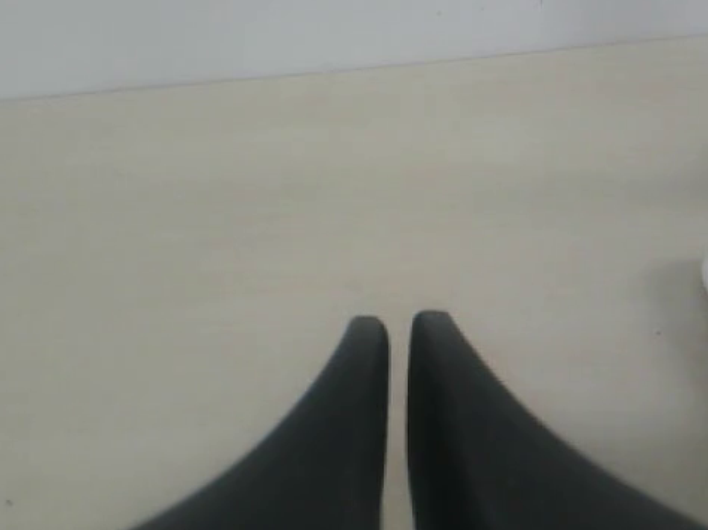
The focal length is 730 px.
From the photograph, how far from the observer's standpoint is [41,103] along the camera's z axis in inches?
26.91

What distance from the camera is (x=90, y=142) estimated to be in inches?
24.03

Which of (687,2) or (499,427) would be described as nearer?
(499,427)

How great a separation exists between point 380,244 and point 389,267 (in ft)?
0.081

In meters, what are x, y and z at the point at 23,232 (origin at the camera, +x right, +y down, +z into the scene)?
(-0.221, -0.023, 0.511)

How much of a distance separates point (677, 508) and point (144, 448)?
230mm

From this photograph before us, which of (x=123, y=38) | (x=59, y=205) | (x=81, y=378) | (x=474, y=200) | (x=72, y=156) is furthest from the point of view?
(x=123, y=38)

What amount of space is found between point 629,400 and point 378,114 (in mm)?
335

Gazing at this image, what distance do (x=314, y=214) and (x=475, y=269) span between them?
0.123 meters

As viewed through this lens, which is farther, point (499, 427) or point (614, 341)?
point (614, 341)

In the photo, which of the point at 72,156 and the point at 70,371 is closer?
the point at 70,371

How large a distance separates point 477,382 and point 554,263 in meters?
0.341

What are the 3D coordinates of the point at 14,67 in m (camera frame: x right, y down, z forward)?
(-0.302, -0.177, 0.668)

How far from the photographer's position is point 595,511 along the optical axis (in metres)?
0.063

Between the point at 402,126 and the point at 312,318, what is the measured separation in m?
0.225

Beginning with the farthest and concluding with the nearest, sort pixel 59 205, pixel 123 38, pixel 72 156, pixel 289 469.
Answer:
pixel 123 38
pixel 72 156
pixel 59 205
pixel 289 469

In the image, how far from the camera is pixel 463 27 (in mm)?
642

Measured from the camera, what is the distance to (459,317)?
1.288 ft

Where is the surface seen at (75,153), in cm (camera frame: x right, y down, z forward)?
(-22.1, -9.0, 59.8)

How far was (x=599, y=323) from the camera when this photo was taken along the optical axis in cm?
37.6

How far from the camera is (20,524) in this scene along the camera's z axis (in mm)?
329

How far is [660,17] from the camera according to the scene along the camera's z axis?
0.635 m

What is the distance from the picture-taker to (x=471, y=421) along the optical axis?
83 millimetres
